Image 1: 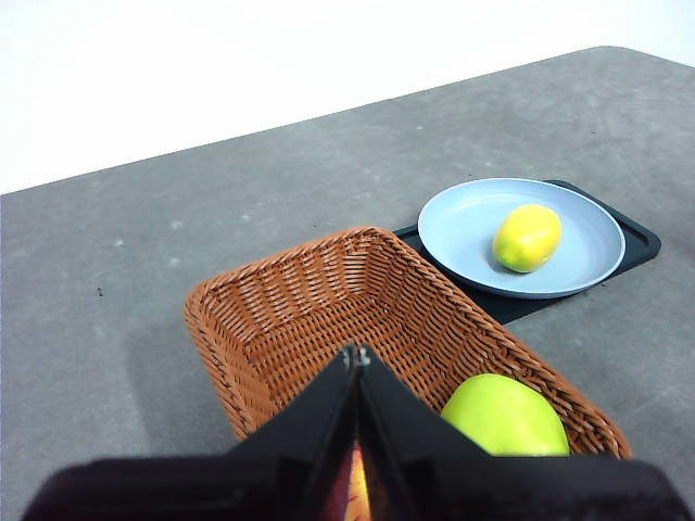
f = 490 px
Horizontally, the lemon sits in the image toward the right.
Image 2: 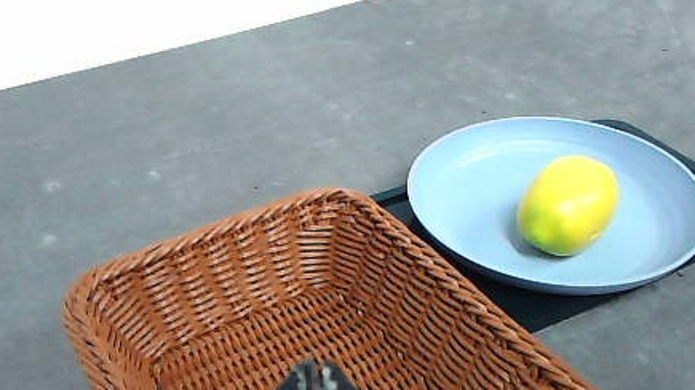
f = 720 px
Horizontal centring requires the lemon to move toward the left.
